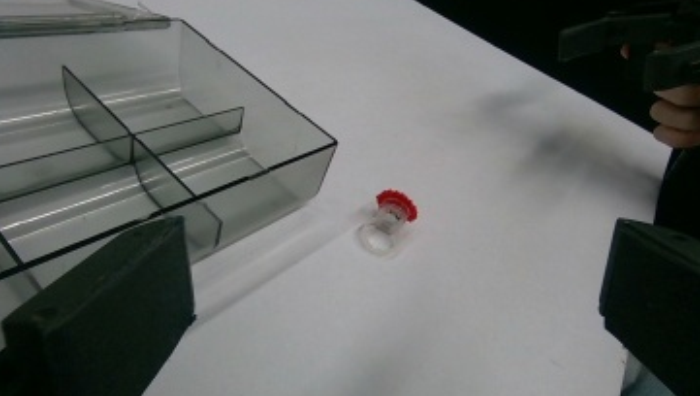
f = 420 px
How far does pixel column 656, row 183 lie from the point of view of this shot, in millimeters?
400 millimeters
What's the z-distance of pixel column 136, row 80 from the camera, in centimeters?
23.9 centimeters
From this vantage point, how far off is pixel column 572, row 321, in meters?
0.222 meters
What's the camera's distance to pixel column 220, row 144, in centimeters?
22.7 centimeters
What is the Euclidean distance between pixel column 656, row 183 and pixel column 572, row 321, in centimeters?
26.4 centimeters
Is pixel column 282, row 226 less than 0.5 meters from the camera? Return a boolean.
true
